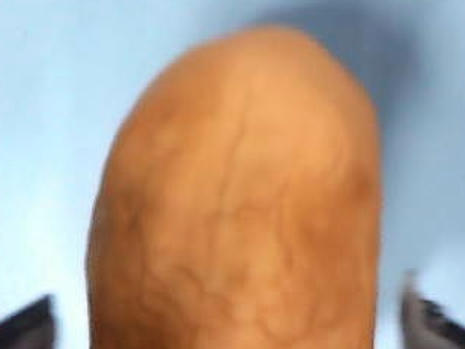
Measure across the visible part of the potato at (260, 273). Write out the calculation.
True size ≈ 4.9 cm
Edges: (86, 266), (376, 279)
Apparent size = √((376 − 86)² + (279 − 266)²) = 290 px
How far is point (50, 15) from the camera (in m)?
0.152
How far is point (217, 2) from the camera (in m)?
0.149
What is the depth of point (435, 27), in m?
0.144
